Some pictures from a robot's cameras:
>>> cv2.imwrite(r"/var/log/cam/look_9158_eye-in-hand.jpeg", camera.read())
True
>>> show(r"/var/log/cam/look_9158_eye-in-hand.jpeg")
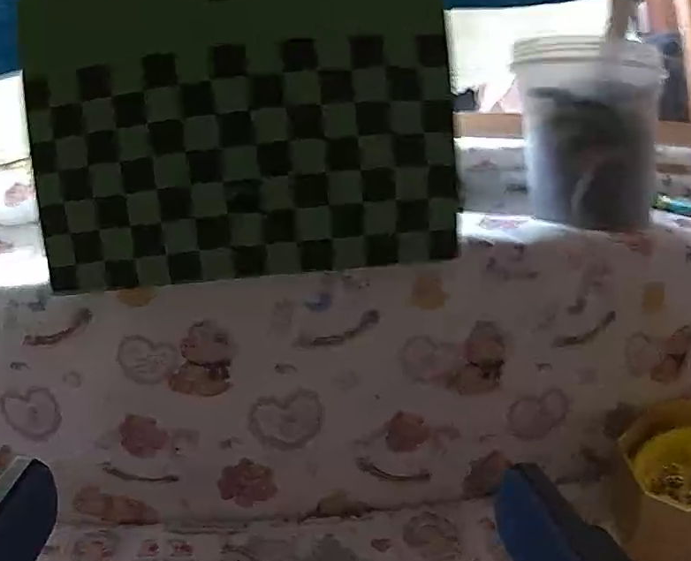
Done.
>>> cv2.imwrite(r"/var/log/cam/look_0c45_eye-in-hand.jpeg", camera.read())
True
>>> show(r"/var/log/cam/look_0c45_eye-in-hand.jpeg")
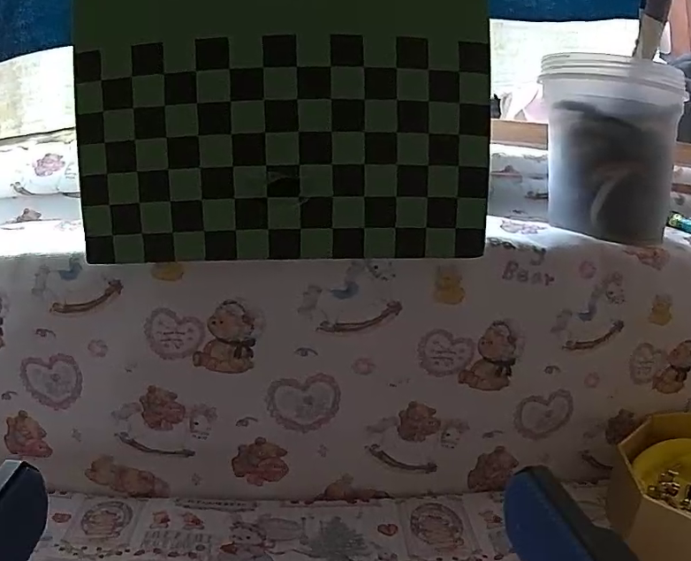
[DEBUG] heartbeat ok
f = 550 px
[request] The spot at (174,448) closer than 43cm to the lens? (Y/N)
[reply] Y
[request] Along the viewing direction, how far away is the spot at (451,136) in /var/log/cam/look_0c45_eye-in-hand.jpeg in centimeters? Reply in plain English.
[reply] I'd estimate 21.6cm.
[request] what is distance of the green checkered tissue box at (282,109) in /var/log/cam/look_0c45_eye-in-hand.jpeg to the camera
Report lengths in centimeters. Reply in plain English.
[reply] Approximately 20.5cm.
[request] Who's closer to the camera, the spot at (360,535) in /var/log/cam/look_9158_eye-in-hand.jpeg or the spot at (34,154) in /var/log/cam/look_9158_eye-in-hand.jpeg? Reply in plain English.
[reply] The closer one is the spot at (34,154) in /var/log/cam/look_9158_eye-in-hand.jpeg.
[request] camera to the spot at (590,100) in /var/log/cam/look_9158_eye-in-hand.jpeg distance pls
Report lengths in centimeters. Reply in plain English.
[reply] It's 25.6cm away.
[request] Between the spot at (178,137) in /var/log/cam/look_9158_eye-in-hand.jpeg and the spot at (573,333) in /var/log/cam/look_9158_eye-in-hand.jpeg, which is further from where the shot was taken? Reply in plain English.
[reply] The spot at (573,333) in /var/log/cam/look_9158_eye-in-hand.jpeg is the farther one.
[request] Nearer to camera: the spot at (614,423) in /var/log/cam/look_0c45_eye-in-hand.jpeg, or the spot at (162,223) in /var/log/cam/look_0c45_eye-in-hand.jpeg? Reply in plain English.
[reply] the spot at (162,223) in /var/log/cam/look_0c45_eye-in-hand.jpeg
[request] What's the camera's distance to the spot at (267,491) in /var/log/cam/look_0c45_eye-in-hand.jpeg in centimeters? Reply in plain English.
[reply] Its depth is about 27.7cm.
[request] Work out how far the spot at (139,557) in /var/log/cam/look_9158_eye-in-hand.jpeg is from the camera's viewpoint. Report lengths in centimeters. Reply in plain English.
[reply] Roughly 22.9cm from the viewpoint.
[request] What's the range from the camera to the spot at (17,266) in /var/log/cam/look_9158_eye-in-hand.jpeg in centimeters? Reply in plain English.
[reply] Looks like 26.2cm.
